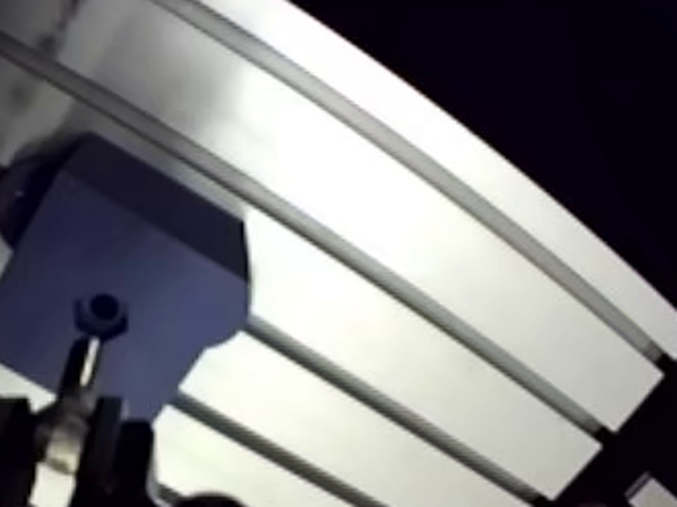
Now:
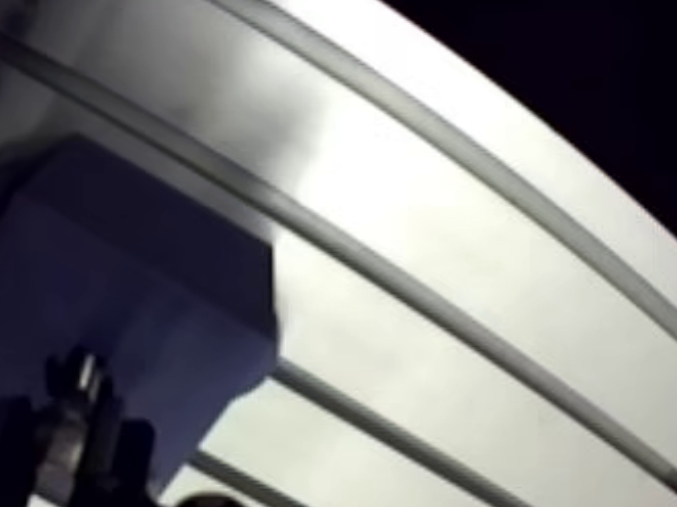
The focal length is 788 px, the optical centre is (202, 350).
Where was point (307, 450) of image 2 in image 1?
[276, 395]
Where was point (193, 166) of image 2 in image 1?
[185, 160]
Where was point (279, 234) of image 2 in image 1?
[250, 213]
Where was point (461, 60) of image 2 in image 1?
[397, 77]
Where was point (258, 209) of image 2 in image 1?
[236, 194]
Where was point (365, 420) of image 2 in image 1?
[322, 370]
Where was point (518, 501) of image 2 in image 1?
[454, 443]
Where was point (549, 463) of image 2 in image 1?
[477, 406]
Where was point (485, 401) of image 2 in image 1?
[422, 353]
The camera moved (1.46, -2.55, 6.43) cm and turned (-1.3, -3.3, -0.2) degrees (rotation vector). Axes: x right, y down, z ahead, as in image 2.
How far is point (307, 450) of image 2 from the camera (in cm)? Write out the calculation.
In image 1: (276, 395)
Lens distortion: small
Without the rotation = (276, 395) rotated by (1.3, 3.3, 0.2) degrees = (322, 378)
Parallax in y = 378 − 450 = -72 px
Pixels from centre = 378 − 350 = 28 px
Depth = (focal length × move down − pixels from centre × move ahead) / parallax = (788 × (-2.55) − 28 × 6.43) / (-72) = (-2009.4 − 180.04) / (-72) = -2189.44 / (-72) = 30.4 cm
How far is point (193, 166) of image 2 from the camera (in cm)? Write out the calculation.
In image 1: (185, 160)
Lens distortion: small
Without the rotation = (185, 160) rotated by (1.3, 3.3, 0.2) degrees = (231, 141)
Parallax in x = 231 − 193 = 38 px
Pixels from centre = 231 − 202 = 29 px
Depth = (focal length × move right − pixels from centre × move ahead) / parallax = (788 × 1.46 − 29 × 6.43) / 38 = (1150.48 − 186.47) / 38 = 964.01 / 38 = 25.4 cm
